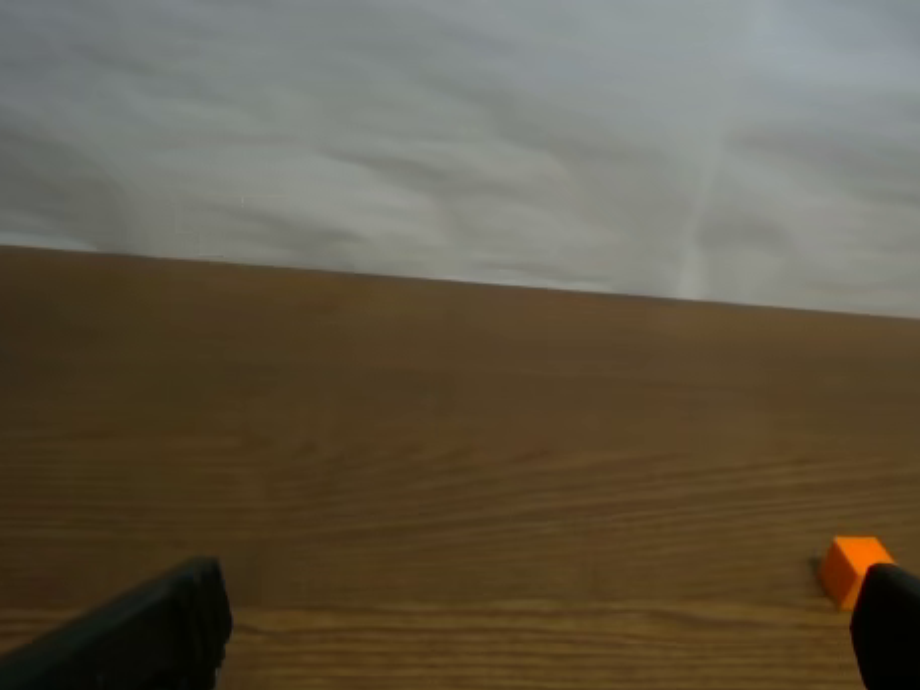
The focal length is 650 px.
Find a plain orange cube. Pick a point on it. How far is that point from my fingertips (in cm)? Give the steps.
Where the fingertips would meet: at (536, 604), depth ≈ 9.7 cm
Plain orange cube: at (850, 560), depth ≈ 33.4 cm
Ahead = object depth − fingertip depth = 33.4 − 9.7 = 23.7 cm
Right of the fingertips ≈ 16.2 cm
Down from the fingertips ≈ 6.6 cm
Total distance = √(ahead² + right² + down²) = √(23.7² + 16.2² + 6.6²) = 29.5 cm
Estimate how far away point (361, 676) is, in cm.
26.9
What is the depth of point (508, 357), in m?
0.517
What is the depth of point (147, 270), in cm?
55.9
